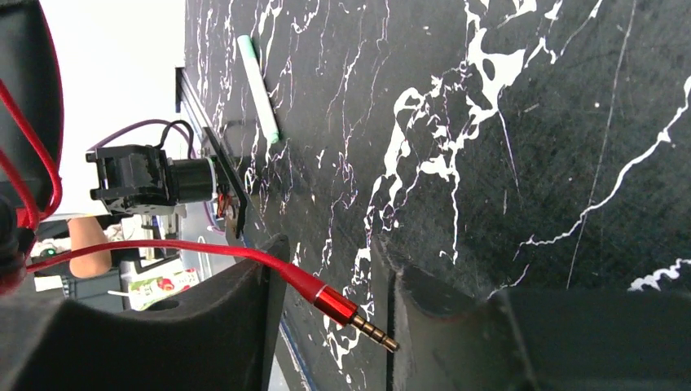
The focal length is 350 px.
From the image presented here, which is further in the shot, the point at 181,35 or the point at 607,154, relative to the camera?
the point at 181,35

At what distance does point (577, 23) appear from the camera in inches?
4.57

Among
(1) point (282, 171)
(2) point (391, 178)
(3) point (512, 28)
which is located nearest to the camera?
(3) point (512, 28)

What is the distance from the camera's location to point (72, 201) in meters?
0.394

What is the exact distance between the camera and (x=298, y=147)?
29.5cm

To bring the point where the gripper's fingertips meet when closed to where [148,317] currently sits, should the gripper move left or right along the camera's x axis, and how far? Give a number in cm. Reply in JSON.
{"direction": "left", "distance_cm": 1.7}

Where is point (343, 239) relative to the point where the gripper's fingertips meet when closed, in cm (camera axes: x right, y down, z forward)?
(0.6, 1.1, 10.5)

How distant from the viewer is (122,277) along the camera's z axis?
2454 millimetres

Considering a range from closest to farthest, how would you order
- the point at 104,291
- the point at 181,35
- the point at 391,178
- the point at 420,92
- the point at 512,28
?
the point at 512,28 → the point at 420,92 → the point at 391,178 → the point at 181,35 → the point at 104,291

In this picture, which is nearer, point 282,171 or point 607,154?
point 607,154

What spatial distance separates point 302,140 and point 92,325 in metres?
0.259

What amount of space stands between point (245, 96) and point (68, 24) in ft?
1.316

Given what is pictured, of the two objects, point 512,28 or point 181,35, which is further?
point 181,35

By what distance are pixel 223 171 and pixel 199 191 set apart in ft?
0.139

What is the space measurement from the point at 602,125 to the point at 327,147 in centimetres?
17.3

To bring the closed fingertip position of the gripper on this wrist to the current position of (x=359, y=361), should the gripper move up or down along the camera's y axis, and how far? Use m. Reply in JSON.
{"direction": "down", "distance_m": 0.099}

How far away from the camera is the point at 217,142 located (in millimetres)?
520

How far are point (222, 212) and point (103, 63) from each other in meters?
0.367

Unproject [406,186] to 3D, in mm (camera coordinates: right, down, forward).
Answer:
(33, -7, 193)

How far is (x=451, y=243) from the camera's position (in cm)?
17.1

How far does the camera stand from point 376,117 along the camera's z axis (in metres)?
0.208

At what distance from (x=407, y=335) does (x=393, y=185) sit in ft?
0.474

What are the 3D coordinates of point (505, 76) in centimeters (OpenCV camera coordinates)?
(6.3, -4.8, 13.9)

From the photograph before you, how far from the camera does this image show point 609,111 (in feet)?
0.365

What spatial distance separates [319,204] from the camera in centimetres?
27.6

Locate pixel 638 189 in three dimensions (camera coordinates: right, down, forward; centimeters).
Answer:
(9.0, -0.3, 10.7)

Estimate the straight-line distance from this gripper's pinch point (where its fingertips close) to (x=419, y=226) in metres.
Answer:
0.061
